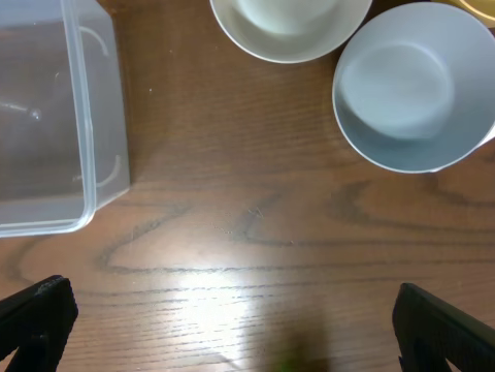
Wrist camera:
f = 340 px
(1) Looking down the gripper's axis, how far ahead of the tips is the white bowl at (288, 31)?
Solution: 242 mm.
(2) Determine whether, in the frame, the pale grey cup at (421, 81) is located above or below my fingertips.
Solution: Above.
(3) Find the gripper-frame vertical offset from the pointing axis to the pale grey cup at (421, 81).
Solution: Up: 34 mm.
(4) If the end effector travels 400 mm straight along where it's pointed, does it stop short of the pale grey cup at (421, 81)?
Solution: No.
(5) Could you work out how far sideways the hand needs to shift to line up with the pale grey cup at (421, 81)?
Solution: Right: 160 mm.
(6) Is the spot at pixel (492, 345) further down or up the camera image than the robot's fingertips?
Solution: Down.
